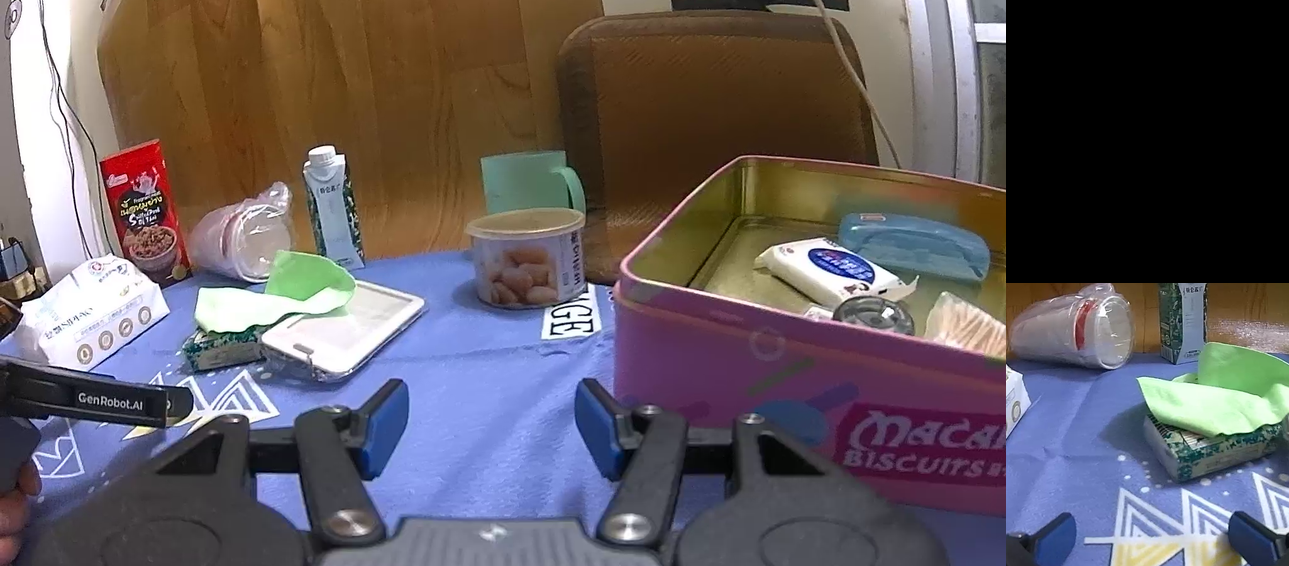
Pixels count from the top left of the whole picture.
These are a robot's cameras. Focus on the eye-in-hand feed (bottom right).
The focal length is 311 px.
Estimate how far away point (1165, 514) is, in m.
0.165
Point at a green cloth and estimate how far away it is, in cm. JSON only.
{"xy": [1231, 396], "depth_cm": 21.2}
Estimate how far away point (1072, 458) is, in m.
0.207
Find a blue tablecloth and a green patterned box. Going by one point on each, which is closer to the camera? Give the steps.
Blue tablecloth: pixel (1065, 433), depth ≈ 23.3 cm
Green patterned box: pixel (1210, 450), depth ≈ 17.8 cm
Comparison: 17.8 < 23.3
Answer: green patterned box
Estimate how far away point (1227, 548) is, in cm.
14.5
